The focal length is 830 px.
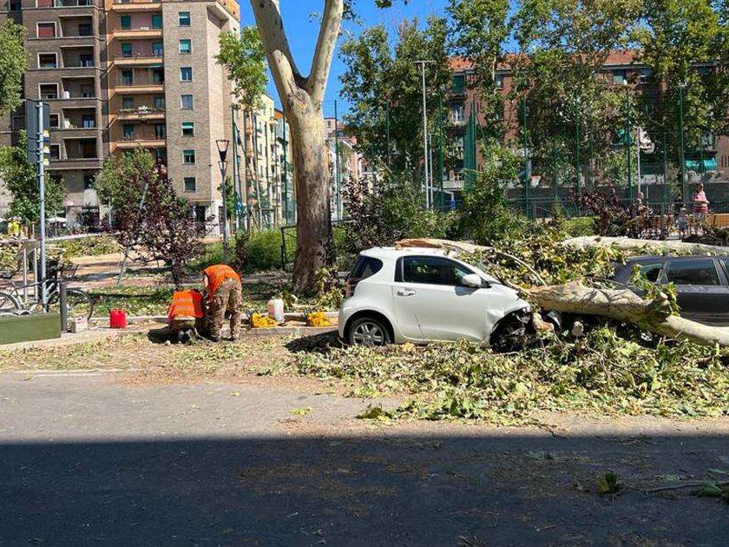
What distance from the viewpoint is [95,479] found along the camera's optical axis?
6.47 meters

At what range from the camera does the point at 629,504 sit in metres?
5.54

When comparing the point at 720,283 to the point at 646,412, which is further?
the point at 720,283

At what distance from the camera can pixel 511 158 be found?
19085mm

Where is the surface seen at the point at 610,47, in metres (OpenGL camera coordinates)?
(13.76, 12.65, -45.85)

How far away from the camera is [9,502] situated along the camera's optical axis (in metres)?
5.96

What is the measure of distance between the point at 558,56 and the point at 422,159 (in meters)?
20.7

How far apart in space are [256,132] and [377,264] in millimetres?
21845

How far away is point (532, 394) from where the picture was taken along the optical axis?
888cm

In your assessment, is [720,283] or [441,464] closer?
[441,464]

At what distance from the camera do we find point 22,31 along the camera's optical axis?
71888mm

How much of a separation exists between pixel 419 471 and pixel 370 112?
96.6 ft

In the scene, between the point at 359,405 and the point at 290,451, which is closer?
the point at 290,451

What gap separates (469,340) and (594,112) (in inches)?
1112

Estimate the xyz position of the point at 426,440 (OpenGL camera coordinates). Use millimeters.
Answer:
(558, -1499, -7438)

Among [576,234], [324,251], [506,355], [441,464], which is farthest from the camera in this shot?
[576,234]

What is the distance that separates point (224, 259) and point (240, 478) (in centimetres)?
2087

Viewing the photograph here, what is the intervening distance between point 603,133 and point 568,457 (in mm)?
24756

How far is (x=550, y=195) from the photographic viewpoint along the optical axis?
27560 millimetres

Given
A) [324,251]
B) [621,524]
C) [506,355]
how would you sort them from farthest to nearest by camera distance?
[324,251]
[506,355]
[621,524]

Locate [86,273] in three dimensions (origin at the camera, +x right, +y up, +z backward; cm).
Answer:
(-986, -2, -3008)

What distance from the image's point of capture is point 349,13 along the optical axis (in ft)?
68.0

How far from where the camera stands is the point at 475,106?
30518mm
